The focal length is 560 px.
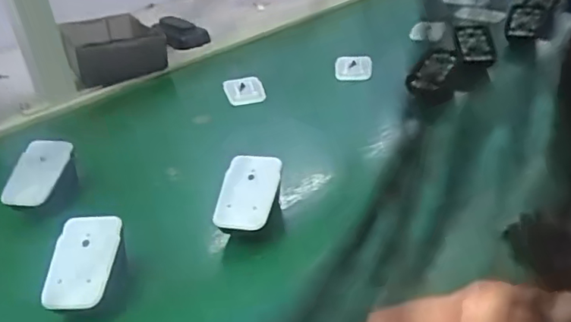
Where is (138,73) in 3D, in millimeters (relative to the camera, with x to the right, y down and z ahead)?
(-184, -110, 698)

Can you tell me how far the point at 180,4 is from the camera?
925 mm

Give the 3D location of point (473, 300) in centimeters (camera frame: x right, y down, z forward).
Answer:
(7.5, 5.6, 22.3)

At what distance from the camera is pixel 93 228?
1.288ft

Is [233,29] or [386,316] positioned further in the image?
[233,29]

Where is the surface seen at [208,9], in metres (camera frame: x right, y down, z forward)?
(-0.128, -0.251, 0.923)

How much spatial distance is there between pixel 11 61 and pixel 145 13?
231mm

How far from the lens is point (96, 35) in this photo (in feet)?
2.586

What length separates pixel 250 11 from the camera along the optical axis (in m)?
0.892

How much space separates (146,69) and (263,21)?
0.841 feet

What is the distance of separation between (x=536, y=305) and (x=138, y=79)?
0.576 meters

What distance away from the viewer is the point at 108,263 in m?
0.376

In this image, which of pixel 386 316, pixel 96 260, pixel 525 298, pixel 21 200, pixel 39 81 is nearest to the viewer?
pixel 525 298

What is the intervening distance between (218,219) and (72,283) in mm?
109

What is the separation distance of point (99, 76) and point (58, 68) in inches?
1.91

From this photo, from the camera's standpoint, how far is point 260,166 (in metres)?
0.441

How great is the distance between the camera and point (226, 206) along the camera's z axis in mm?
421

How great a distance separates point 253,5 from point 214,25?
0.238ft

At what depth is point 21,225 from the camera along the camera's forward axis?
0.458 meters

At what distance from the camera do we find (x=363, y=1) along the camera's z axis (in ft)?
2.928

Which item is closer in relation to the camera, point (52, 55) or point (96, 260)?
point (96, 260)

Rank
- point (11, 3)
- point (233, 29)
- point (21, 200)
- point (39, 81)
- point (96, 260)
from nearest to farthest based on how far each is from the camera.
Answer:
1. point (96, 260)
2. point (21, 200)
3. point (11, 3)
4. point (39, 81)
5. point (233, 29)

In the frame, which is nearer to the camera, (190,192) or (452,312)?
(452,312)
